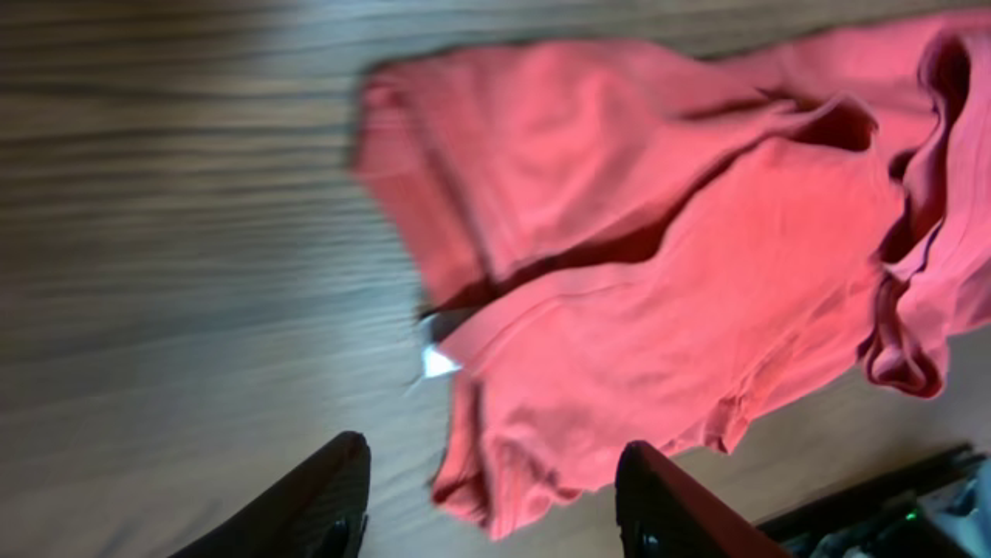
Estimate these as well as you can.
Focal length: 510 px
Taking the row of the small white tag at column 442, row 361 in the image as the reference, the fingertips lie below it.
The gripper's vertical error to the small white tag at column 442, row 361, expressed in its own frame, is 0.05 m down.
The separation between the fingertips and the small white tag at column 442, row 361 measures 0.12 m.
